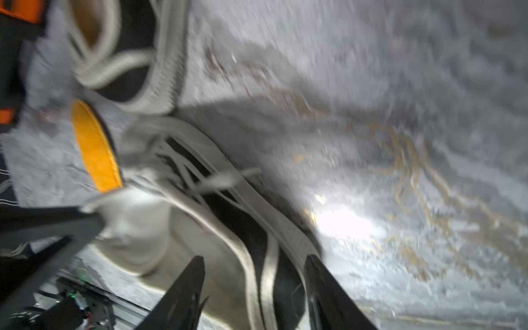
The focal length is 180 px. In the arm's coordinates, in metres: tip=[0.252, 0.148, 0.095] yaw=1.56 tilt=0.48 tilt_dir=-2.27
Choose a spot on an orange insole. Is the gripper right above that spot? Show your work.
Orange insole: pixel (94, 149)
Where the gripper would land: (291, 203)
Offset right in the image ≈ -0.294 m
Offset up in the image ≈ 0.035 m
Image right, in the arm's axes = (cos(yaw), sin(yaw)) = (cos(1.56), sin(1.56)) = (0.011, 1.000)
Image up, in the arm's axes = (-sin(yaw), cos(yaw)) = (-1.000, 0.011)
Move = offset right * image right + offset up * image up = -0.294 * (0.011, 1.000) + 0.035 * (-1.000, 0.011) = (-0.038, -0.294) m
Target = tip + move = (0.252, 0.148) + (-0.038, -0.294) = (0.214, -0.146) m
Distance to move = sqrt((-0.038)^2 + (-0.294)^2) = 0.296 m
Lined up (within 0.02 m)? 0.296 >= 0.02, so no
